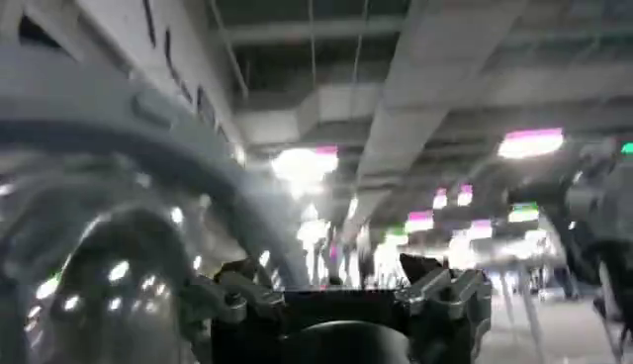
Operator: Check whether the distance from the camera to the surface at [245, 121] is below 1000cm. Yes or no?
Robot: Yes.
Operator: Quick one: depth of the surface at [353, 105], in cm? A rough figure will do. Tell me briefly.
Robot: The camera sees the surface at [353, 105] at a depth of 583cm.
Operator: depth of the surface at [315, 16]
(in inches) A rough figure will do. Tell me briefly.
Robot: In camera coordinates, the surface at [315, 16] has a depth of 160in.
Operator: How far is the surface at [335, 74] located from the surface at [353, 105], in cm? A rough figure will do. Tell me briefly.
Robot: The Euclidean distance from the surface at [335, 74] to the surface at [353, 105] measures 70cm.
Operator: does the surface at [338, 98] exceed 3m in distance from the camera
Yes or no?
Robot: Yes.
